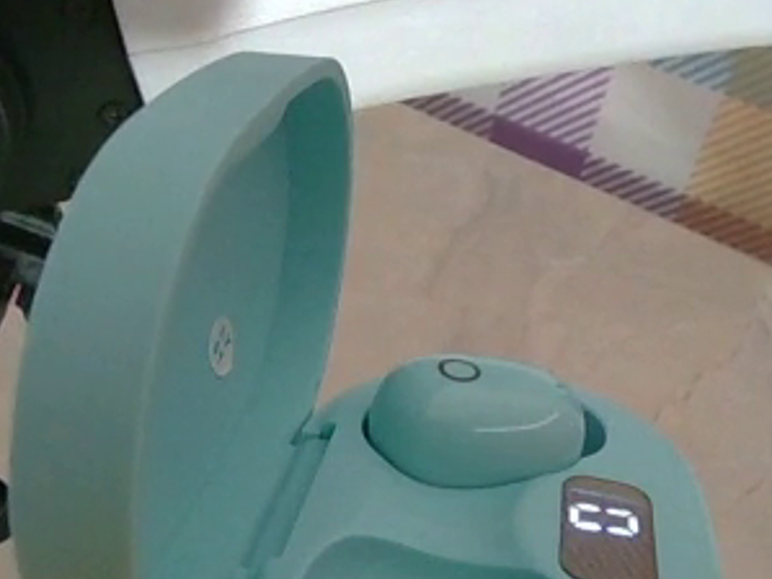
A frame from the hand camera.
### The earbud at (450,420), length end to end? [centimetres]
Looks like 2.1 cm.

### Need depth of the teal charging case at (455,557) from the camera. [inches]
Around 3.3 in.

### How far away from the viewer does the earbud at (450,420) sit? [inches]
3.7 in, roughly.

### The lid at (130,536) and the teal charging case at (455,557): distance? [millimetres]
Around 30 mm.

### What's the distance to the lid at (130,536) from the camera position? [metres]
0.062 m, roughly.

